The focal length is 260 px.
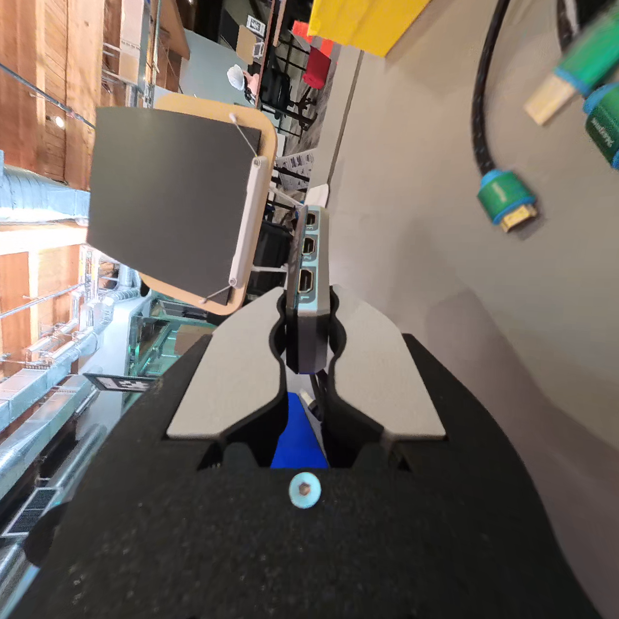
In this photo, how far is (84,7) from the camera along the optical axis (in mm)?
3545

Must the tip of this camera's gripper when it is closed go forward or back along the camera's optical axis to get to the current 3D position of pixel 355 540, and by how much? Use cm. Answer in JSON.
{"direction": "back", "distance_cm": 10.0}

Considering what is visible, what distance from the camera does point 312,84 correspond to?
366.4 cm

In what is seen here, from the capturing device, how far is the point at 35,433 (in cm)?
333.0

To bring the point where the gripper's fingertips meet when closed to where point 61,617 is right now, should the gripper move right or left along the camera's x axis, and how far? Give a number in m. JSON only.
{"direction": "left", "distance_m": 0.033}

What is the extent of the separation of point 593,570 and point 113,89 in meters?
6.946

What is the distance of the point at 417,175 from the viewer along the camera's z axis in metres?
0.233

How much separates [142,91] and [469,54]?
19.585 ft

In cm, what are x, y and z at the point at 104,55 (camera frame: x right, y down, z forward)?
(-320.7, -398.5, 407.1)

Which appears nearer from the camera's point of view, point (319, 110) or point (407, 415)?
point (407, 415)

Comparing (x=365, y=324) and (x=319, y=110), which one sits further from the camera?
(x=319, y=110)

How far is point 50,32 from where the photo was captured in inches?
130.49

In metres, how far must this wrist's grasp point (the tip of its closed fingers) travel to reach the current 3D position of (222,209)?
0.358

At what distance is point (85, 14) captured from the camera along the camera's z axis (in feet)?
11.714

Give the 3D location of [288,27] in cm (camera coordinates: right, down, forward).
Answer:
(-18.5, -250.6, 230.6)

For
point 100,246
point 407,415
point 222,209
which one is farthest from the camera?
point 100,246

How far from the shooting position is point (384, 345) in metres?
0.089

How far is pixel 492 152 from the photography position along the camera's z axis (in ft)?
0.540

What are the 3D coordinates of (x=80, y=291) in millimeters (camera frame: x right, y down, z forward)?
(-3814, -293, 4331)

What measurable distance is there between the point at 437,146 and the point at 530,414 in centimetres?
20.6

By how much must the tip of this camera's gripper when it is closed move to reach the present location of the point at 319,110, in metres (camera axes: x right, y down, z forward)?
(0.147, -2.759, 3.462)

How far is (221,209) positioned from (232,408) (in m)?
0.431

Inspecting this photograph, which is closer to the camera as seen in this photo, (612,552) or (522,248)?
(612,552)

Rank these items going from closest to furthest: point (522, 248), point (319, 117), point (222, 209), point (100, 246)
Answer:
point (522, 248) → point (222, 209) → point (100, 246) → point (319, 117)

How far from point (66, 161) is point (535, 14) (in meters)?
5.811

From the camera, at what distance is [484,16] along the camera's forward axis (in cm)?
19.1

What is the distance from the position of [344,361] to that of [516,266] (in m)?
0.121
